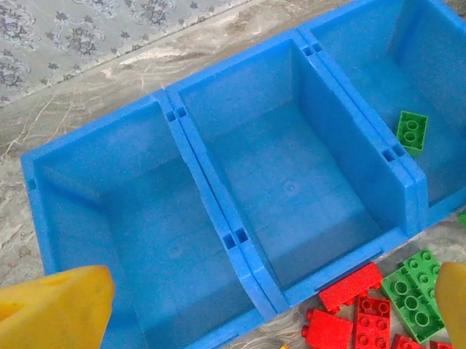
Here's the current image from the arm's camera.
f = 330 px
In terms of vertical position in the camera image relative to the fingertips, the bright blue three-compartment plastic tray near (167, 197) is further up.
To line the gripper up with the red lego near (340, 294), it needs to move 7 centimetres to the right.
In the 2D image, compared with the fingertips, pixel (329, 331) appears lower.
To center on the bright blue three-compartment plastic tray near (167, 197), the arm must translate left.
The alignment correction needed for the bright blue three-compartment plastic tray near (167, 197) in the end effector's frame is 13 centimetres to the left and 14 centimetres down.
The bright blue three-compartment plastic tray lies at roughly 40 centimetres from the camera.
